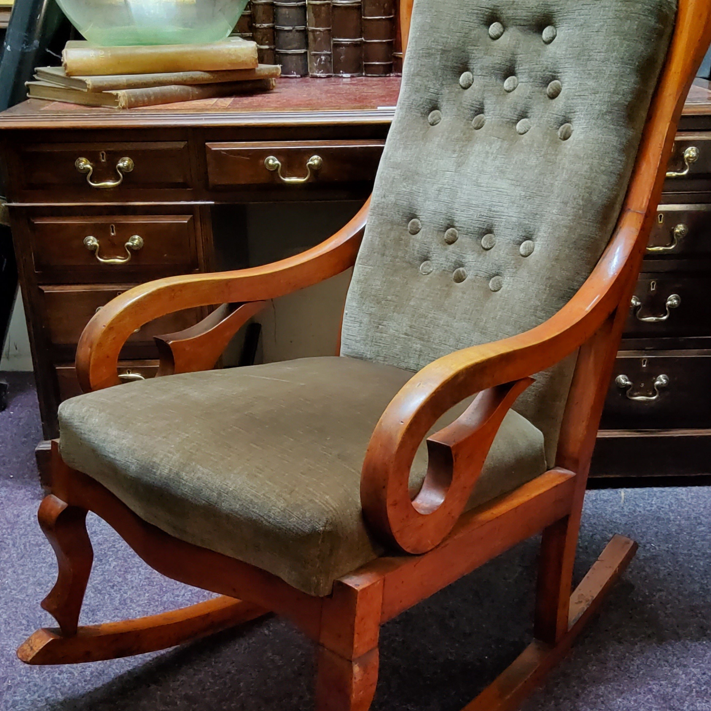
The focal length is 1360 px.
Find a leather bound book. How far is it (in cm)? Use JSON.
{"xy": [158, 57], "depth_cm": 216.5}
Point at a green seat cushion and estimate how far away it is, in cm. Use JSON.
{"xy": [262, 460], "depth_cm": 149.1}
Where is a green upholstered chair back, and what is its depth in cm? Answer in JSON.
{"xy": [507, 150], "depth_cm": 177.7}
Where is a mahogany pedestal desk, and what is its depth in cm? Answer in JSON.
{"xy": [331, 150], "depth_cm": 210.7}
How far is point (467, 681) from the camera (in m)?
1.83
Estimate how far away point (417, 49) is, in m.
1.85
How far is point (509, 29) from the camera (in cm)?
178.0
